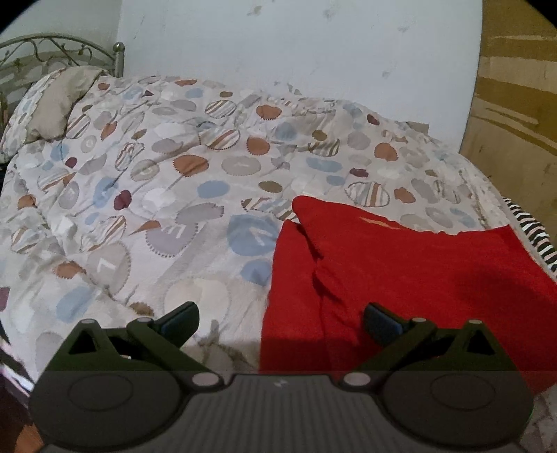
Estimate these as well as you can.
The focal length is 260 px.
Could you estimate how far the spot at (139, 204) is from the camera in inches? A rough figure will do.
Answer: approximately 14 inches
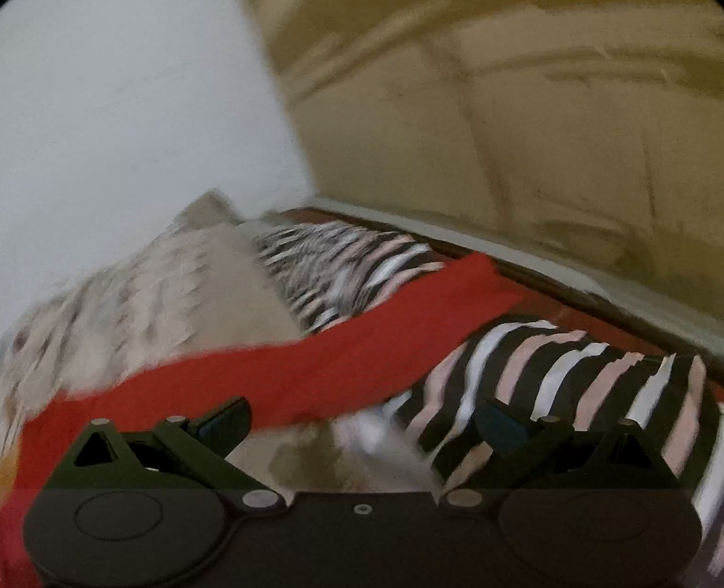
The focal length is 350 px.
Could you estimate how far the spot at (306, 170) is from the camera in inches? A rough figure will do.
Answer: approximately 51 inches
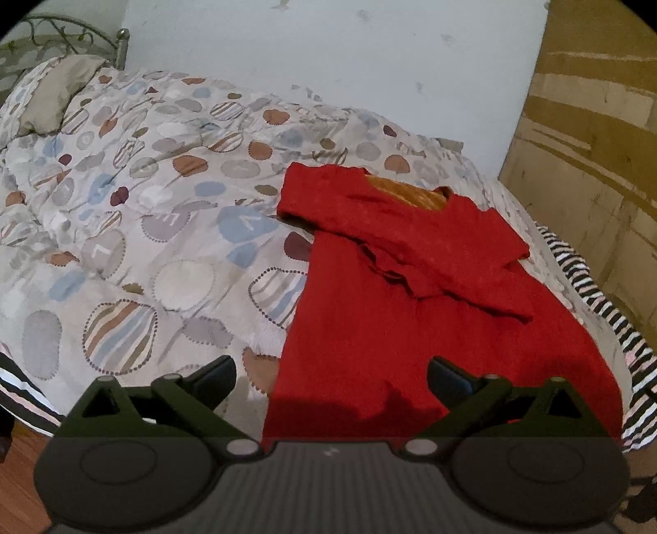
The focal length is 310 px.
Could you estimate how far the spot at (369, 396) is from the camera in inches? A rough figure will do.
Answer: approximately 8 inches
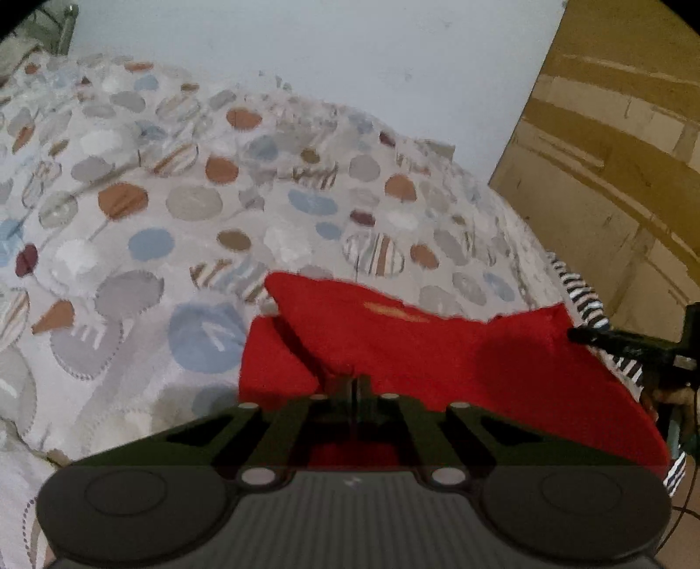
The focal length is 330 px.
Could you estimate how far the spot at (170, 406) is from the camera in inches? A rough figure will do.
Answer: approximately 7 inches
